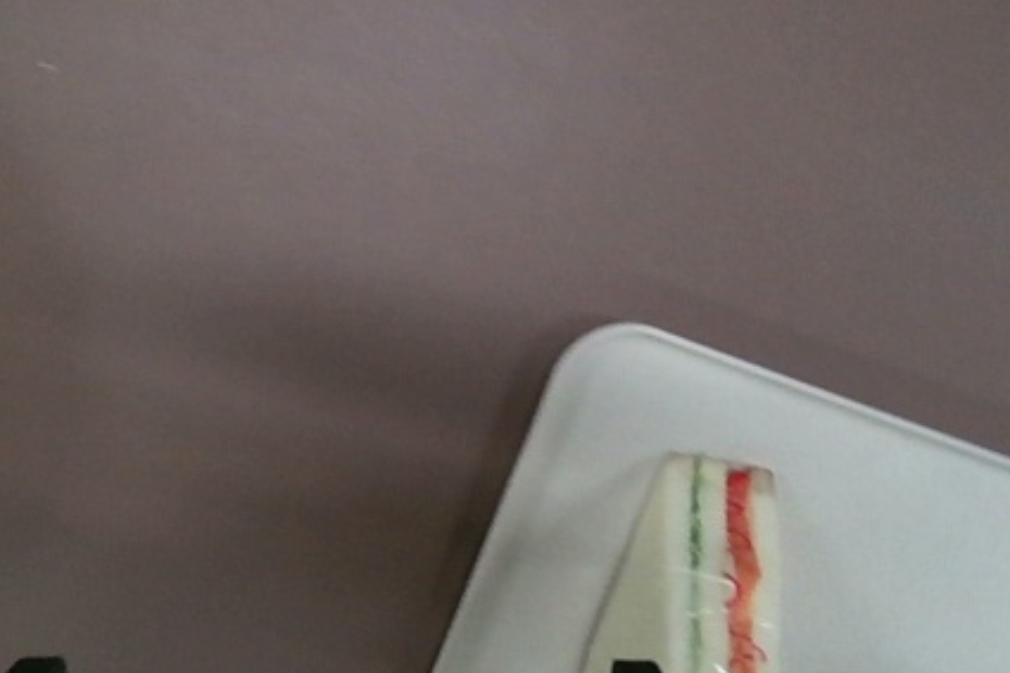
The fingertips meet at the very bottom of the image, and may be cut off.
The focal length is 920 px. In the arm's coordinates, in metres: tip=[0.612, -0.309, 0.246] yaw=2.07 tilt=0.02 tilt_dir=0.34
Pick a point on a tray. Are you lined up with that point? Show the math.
Tray: at (975, 631)
Where the gripper would land: (386, 389)
Error right in the picture ≈ 0.271 m
Error up in the picture ≈ -0.118 m
Picture right, in the arm's axes = (cos(yaw), sin(yaw)) = (cos(2.07), sin(2.07)) = (-0.479, 0.878)
Picture up, in the arm's axes = (-sin(yaw), cos(yaw)) = (-0.878, -0.479)
Move = error right × picture right + error up × picture up = 0.271 × (-0.479, 0.878) + (-0.118) × (-0.878, -0.479) = (-0.026, 0.294) m
Target = tip + move = (0.612, -0.309) + (-0.026, 0.294) = (0.586, -0.015) m
Length of the move = √((-0.026)² + 0.294²) = 0.295 m
Lined up (within 0.02 m)? 0.295 ≥ 0.02, so no
